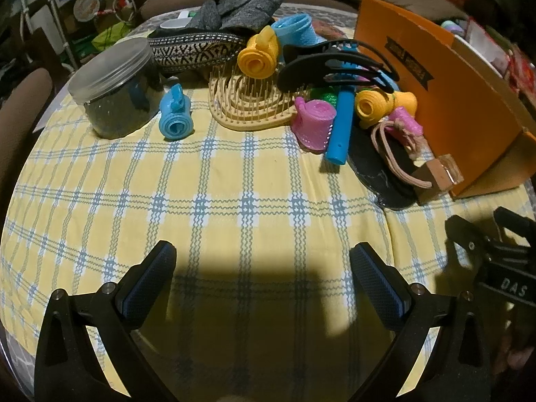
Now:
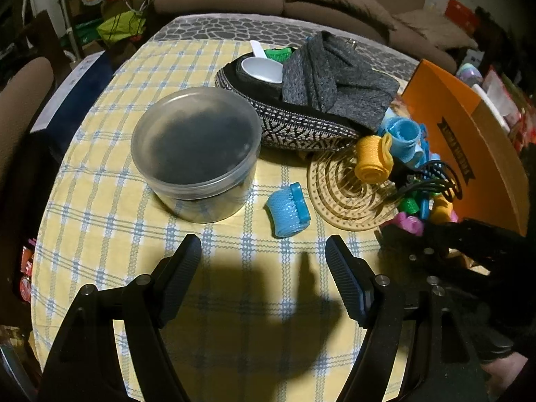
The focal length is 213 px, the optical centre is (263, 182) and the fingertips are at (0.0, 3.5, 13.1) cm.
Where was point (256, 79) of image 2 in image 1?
[166, 29]
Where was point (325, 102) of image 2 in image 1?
[209, 24]
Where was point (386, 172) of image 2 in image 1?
[266, 56]
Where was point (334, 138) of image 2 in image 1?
[215, 45]
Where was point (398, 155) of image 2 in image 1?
[290, 45]
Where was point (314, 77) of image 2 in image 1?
[204, 12]
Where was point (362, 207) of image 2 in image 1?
[263, 107]
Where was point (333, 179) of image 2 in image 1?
[232, 89]
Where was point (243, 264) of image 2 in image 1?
[131, 162]
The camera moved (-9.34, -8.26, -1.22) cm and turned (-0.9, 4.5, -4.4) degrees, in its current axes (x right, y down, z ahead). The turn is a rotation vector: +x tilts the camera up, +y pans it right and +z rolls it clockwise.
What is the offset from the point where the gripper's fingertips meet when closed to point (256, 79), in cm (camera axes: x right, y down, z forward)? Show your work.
Match in image 1: (166, 29)
Lens distortion: too large to triangulate
Estimated depth: about 16.0 cm
Right of the camera: about -0.5 cm
Down from the camera: about -8.5 cm
From the fingertips = (right, down, depth) - fingertips = (-0.5, -8.5, 16.0) - (0.0, 3.5, 13.1) = (-0.5, -12.0, 2.9) cm
Between the fingers? no
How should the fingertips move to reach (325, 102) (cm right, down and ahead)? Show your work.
Match in image 1: (209, 24)
Lens distortion: too large to triangulate
Estimated depth: about 14.9 cm
Right of the camera: about 4.7 cm
Down from the camera: about -6.1 cm
From the fingertips = (right, down, depth) - fingertips = (4.7, -6.1, 14.9) - (0.0, 3.5, 13.1) = (4.7, -9.6, 1.8) cm
Between the fingers? no
